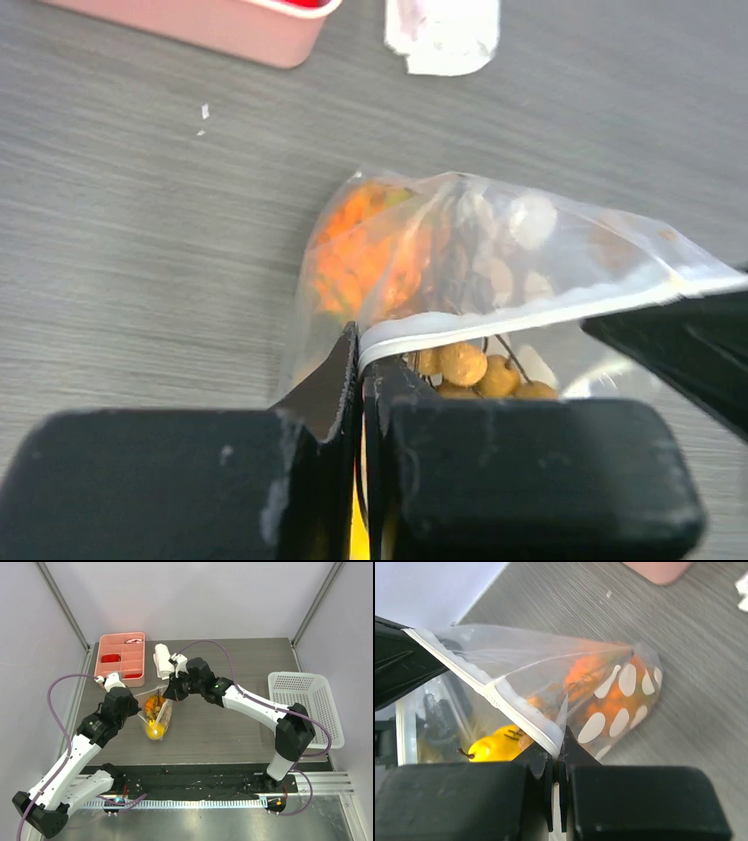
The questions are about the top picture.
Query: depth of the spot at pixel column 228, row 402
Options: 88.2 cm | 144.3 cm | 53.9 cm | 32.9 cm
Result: 32.9 cm
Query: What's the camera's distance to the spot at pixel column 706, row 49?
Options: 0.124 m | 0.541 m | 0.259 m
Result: 0.541 m
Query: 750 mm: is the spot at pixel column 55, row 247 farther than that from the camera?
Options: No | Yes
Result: No
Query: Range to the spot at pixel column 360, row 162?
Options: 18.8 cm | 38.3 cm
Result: 38.3 cm
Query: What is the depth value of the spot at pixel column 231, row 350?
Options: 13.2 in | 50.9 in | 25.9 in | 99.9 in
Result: 13.2 in
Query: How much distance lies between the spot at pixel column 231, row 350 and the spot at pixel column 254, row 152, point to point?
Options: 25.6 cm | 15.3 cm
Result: 15.3 cm
